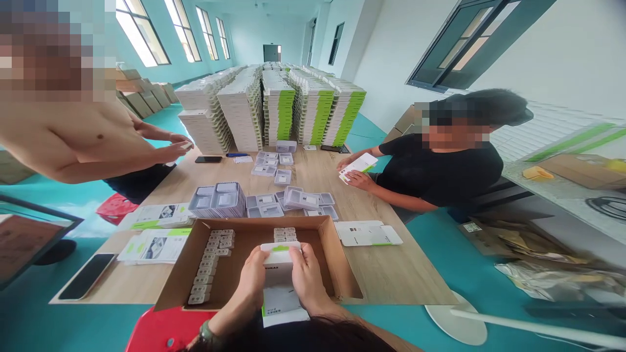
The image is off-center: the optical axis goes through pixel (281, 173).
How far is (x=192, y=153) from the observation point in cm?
107.3

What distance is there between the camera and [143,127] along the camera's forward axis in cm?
80.4

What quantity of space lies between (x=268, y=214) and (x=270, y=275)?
1.070ft

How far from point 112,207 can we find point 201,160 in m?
0.746

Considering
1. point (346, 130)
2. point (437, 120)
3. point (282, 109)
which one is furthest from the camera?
point (346, 130)

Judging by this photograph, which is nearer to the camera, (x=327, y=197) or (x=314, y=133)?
(x=327, y=197)

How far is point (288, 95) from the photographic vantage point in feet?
2.765

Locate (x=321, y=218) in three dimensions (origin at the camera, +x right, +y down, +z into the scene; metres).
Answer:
(0.149, 0.222, 0.565)

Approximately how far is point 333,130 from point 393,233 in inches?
33.82

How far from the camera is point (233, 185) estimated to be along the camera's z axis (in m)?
0.614

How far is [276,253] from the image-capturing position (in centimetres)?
32.2

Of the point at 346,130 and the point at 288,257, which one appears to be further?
the point at 346,130

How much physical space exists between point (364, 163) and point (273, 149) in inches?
23.29

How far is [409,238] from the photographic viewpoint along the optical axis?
617 millimetres

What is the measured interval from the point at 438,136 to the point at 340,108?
0.533 meters

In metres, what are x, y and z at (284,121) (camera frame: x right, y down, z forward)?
(0.020, -0.448, 0.972)

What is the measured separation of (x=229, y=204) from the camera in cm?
56.7

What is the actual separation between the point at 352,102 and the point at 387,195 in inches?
28.55

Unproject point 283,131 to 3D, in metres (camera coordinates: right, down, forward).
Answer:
(0.011, -0.383, 1.032)

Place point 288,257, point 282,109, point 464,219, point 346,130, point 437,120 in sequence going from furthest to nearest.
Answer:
point 464,219
point 346,130
point 282,109
point 437,120
point 288,257

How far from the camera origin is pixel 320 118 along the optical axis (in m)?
0.986

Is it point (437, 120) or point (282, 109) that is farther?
point (282, 109)

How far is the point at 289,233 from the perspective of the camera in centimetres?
57.6
